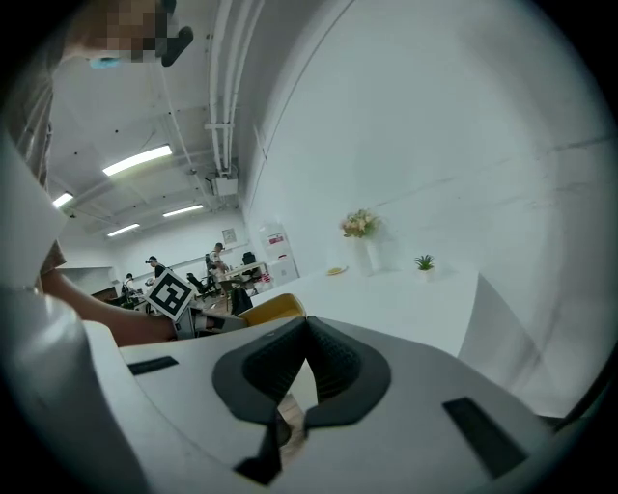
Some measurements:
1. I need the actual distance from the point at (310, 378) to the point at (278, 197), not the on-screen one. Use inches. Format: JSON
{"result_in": 65.5}
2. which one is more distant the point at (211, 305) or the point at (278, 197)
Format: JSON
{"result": "point at (211, 305)"}
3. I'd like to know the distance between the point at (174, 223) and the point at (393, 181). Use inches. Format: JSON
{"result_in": 242.8}
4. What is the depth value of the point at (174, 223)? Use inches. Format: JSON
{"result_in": 160.9}
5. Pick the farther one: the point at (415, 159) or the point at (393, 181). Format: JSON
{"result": "point at (393, 181)"}
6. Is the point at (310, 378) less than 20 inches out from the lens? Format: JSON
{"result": true}
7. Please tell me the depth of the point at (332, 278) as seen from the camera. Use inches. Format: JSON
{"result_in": 31.8}
